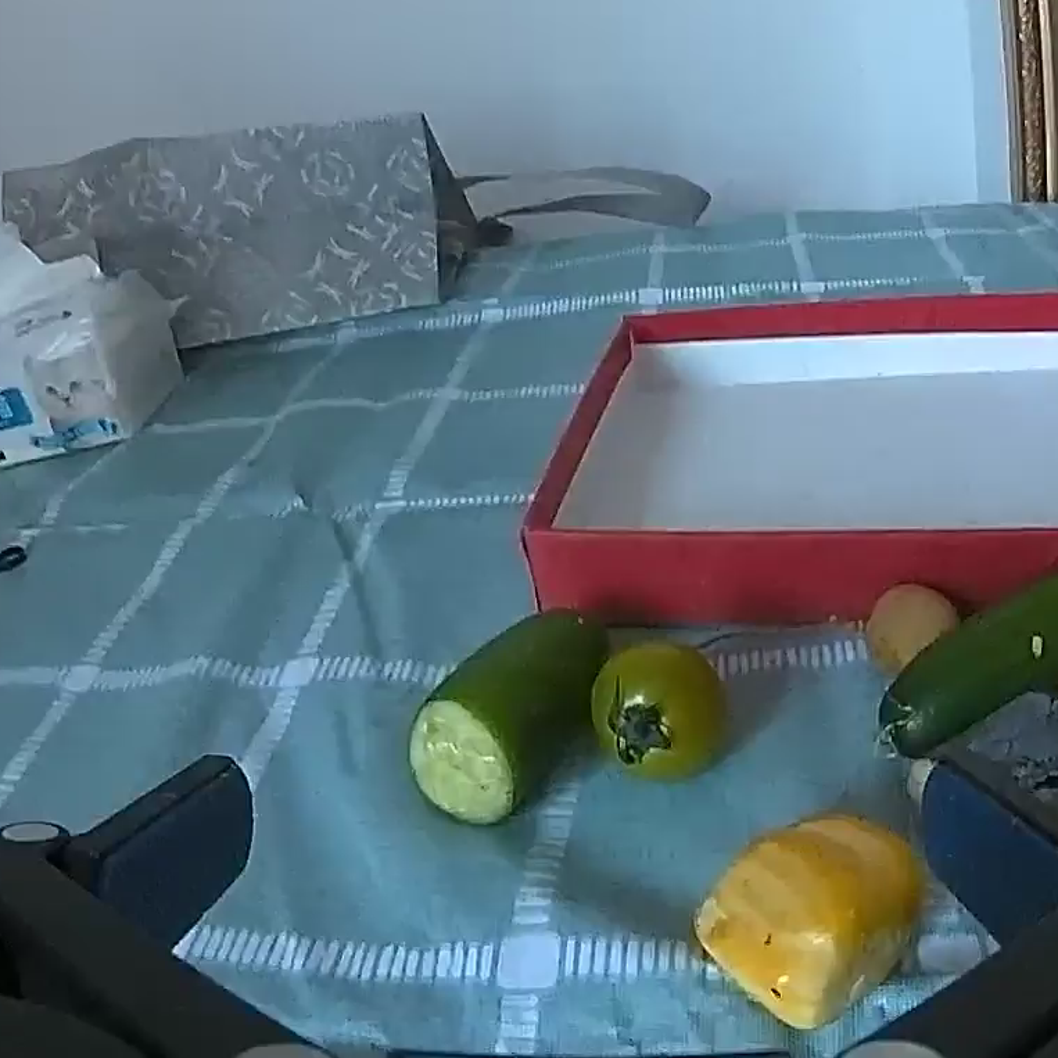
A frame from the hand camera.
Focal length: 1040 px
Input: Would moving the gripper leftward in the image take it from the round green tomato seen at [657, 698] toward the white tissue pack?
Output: yes
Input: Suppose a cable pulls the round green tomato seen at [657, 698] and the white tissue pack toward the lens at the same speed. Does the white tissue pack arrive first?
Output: no
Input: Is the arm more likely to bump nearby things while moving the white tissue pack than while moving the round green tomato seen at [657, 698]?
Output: yes
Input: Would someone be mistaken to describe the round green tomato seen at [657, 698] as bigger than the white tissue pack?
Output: yes
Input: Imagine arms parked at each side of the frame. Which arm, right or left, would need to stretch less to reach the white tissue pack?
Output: left
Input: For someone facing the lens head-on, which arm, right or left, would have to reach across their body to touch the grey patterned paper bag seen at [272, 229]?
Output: left
